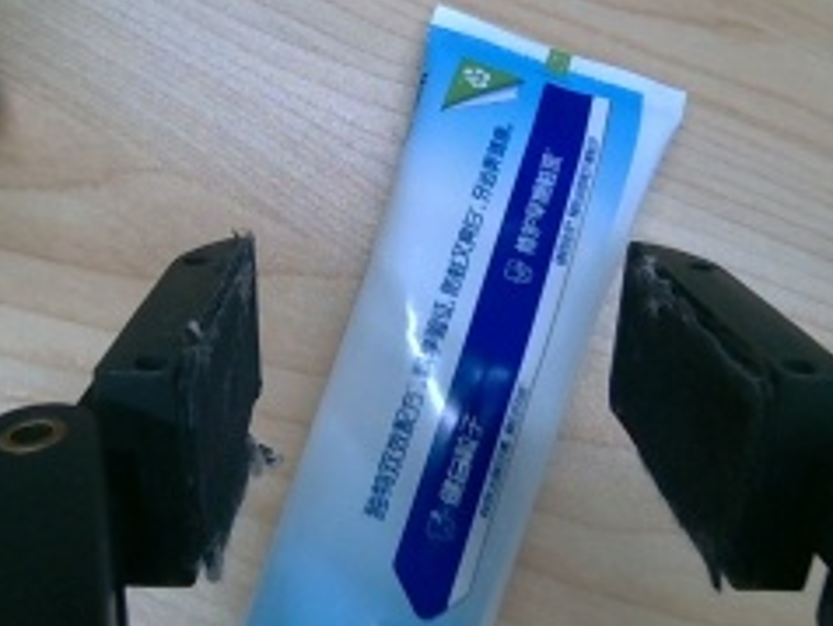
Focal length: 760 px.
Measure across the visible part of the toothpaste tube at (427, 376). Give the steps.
Physical size ≈ 4.2 cm
Edges: (341, 350), (562, 418)
Apparent size = √((562 − 341)² + (418 − 350)²) = 231 px
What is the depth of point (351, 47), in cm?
17.4
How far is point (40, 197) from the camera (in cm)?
16.1
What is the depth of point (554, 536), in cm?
15.4
